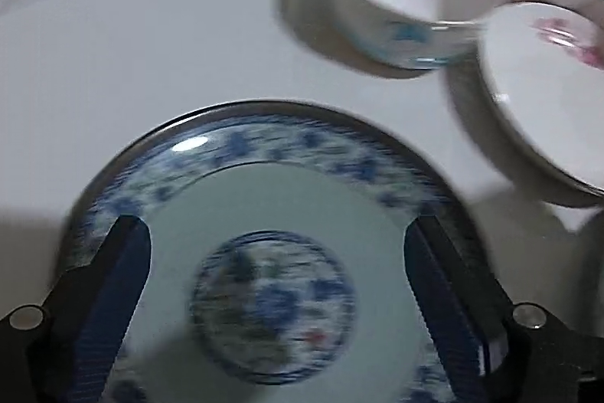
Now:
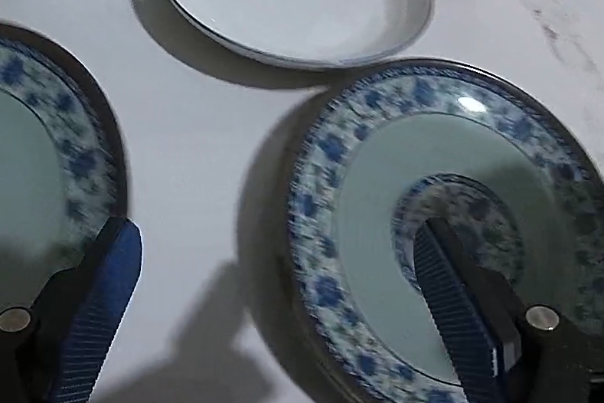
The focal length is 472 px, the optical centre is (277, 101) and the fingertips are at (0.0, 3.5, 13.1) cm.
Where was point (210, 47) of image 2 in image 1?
[522, 162]
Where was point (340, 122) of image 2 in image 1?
out of view
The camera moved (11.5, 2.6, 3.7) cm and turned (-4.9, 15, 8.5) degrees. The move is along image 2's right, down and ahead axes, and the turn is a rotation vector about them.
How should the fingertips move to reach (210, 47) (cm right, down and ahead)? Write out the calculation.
Same point in image 1: (522, 162)
Lens distortion: too large to triangulate
Estimated depth: about 25.5 cm
Right of the camera = (x - centre x) * depth / focal length = (210 - 277) * 25.5 / 472 = -3.6 cm
Down from the camera = (y - centre y) * depth / focal length = (47 - 101) * 25.5 / 472 = -2.9 cm
From the fingertips = (right, down, depth) - fingertips = (-3.6, -2.9, 25.5) - (0.0, 3.5, 13.1) = (-3.6, -6.4, 12.4) cm
Is that point where the fingertips would close? no
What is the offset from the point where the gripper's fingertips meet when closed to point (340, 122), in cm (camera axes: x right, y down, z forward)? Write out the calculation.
Same point in image 1: out of view, so can't triangulate
Estimated depth: about 22.1 cm
Right of the camera = (x - centre x) * depth / focal length = (340 - 277) * 22.1 / 472 = 2.9 cm
Down from the camera = (y - centre y) * depth / focal length = (122 - 101) * 22.1 / 472 = 1.0 cm
From the fingertips = (right, down, depth) - fingertips = (2.9, 1.0, 22.1) - (0.0, 3.5, 13.1) = (2.9, -2.5, 9.0) cm
Is that point where the fingertips would close? no
